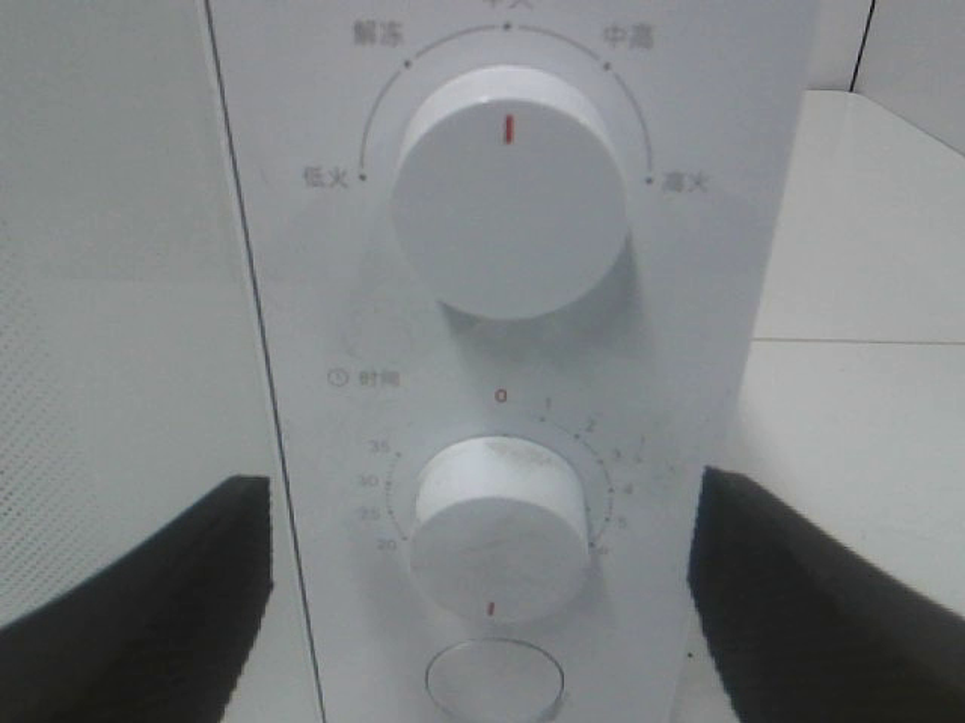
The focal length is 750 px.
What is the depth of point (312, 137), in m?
0.126
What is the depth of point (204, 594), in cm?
9.3
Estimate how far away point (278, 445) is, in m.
0.159
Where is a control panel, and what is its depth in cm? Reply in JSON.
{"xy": [514, 363], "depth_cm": 14.6}
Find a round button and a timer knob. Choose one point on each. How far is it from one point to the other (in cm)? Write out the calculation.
Round button: pixel (496, 681), depth ≈ 19.3 cm
Timer knob: pixel (499, 527), depth ≈ 14.5 cm
Offset in the image plane ≈ 5.2 cm
Depth offset = 19.3 − 14.5 = 4.8 cm
Total distance = √(offset in the image plane² + depth offset²) = √(5.2² + 4.8²) = 7.1 cm
